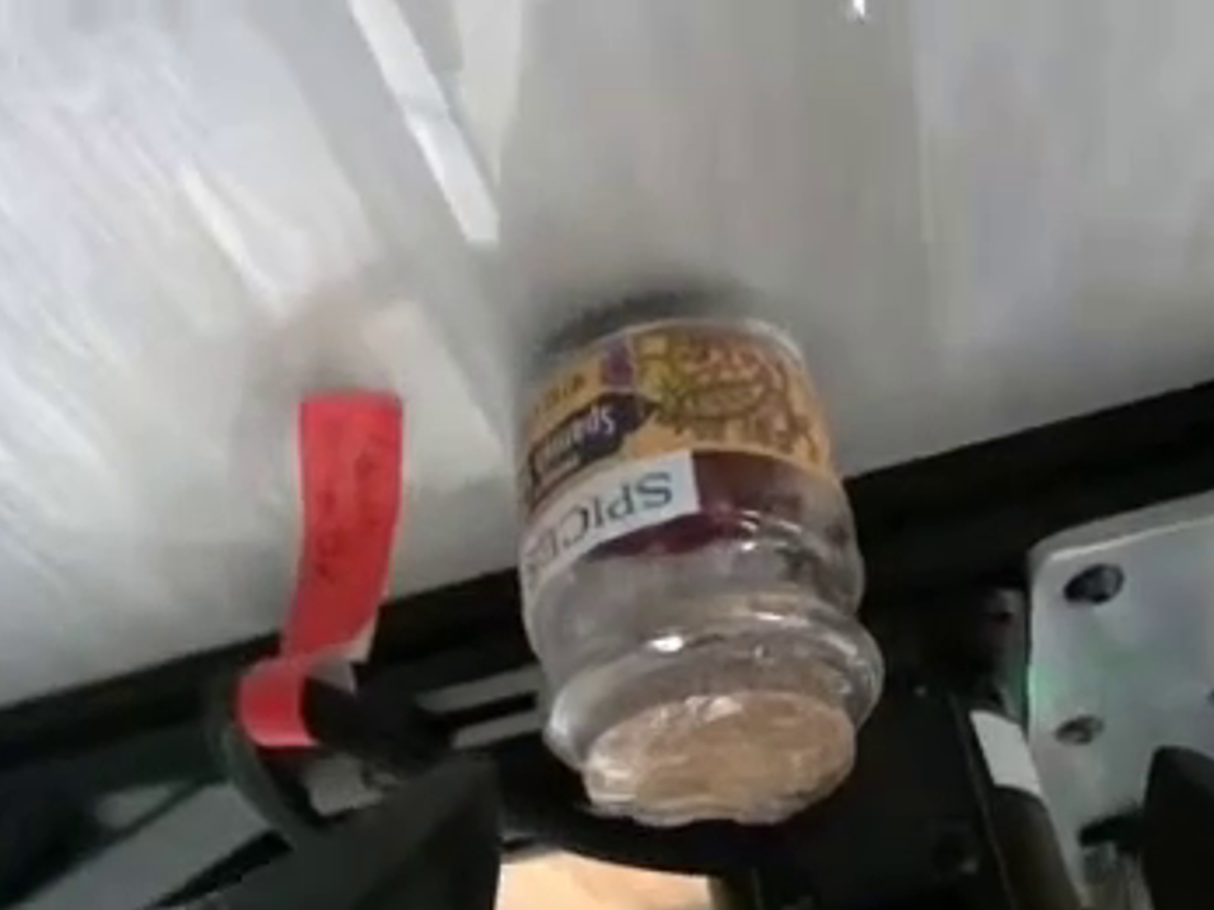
Prompt: which way does the red tag need to move to get to the round tan-topped spice jar? left or right?
Response: right

Prompt: Is the 2 cm opening of the gripper wide enough for the round tan-topped spice jar? Reply YES or NO.
Response: NO

